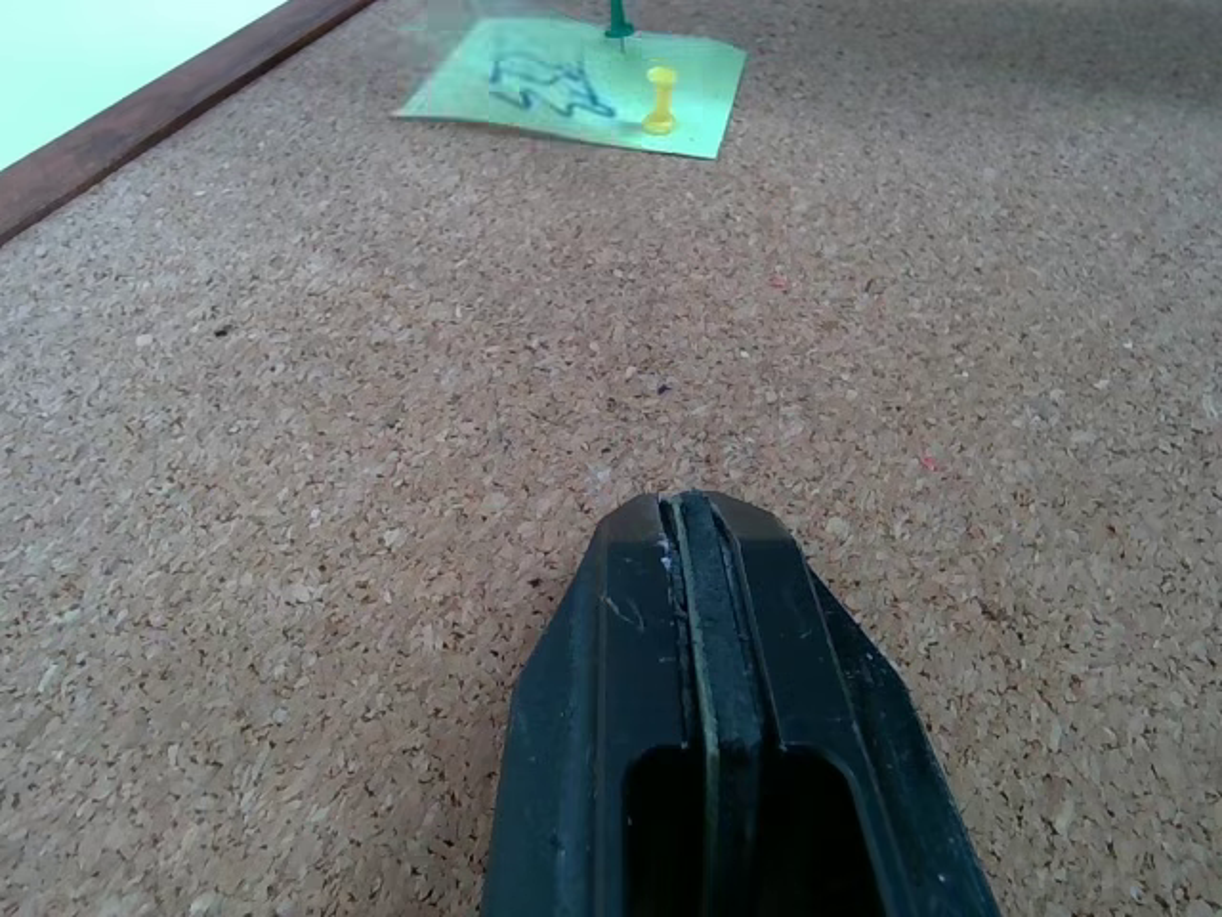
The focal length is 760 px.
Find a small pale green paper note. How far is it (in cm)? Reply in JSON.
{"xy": [531, 75], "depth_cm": 18.8}
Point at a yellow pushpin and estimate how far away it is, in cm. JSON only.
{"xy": [659, 123], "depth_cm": 17.5}
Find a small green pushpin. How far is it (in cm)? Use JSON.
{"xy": [621, 27], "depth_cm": 19.7}
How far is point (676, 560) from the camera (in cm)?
7.9
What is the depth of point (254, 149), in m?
0.169
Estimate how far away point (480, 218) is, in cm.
15.4
